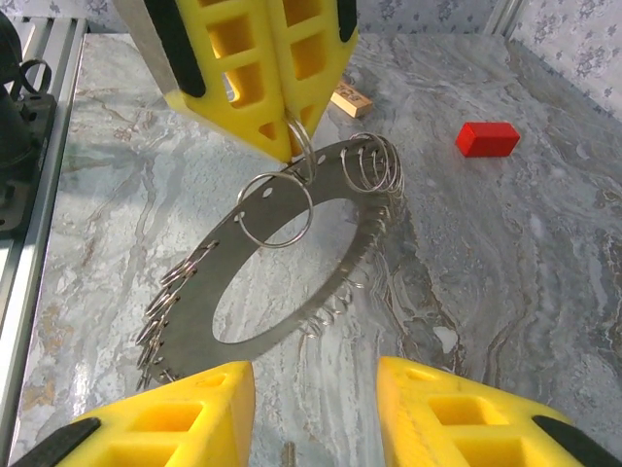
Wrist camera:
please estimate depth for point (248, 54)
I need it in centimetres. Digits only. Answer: 9.0
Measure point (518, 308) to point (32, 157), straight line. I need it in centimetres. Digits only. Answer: 45.6
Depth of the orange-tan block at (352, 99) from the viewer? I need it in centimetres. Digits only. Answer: 47.0
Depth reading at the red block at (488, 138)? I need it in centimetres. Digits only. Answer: 42.9
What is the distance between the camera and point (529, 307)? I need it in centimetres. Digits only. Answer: 32.1
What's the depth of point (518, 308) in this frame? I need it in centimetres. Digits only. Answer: 31.9
